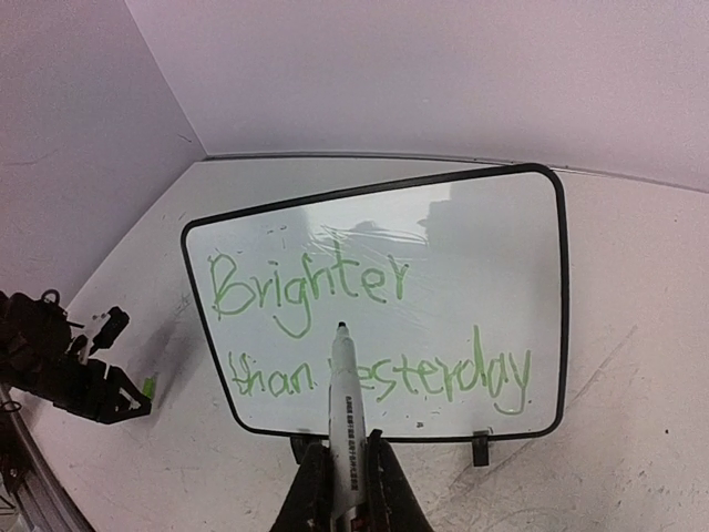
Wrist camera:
- the spot at pixel (x=433, y=152) distance from viewpoint (cm): 64
- less depth (the spot at pixel (x=671, y=181) vs the spot at pixel (x=227, y=299)): spot at pixel (x=227, y=299)
- farthest of the spot at pixel (x=86, y=425) and the spot at pixel (x=61, y=173): spot at pixel (x=61, y=173)
- the spot at pixel (x=492, y=356) observed depth (cm): 26
